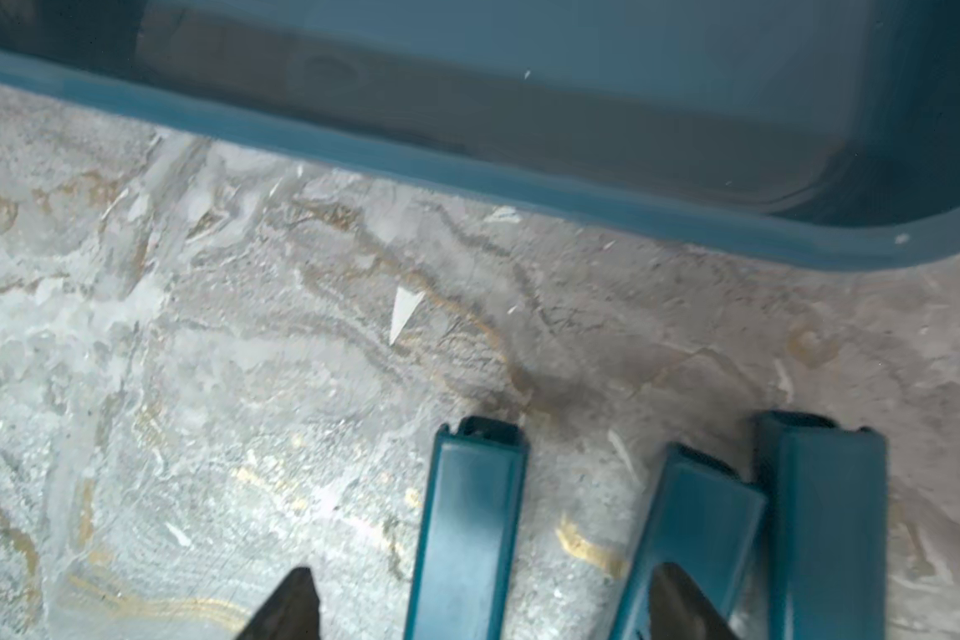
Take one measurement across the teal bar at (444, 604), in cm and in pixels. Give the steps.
Actual size ≈ 2.6 cm
Endpoints: (410, 599), (503, 613)
Size in the image = √((503 - 410)² + (613 - 599)²) = 94 px
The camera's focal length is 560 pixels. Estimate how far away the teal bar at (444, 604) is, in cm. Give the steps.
Depth = focal length · actual size / size in the image = 560 · 2.6 / 94 = 15.5 cm
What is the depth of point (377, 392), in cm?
19.7
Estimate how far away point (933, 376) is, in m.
0.17
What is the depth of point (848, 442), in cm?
14.5
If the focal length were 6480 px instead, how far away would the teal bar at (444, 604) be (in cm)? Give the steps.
Depth = focal length · actual size / size in the image = 6480 · 2.6 / 94 = 179.2 cm
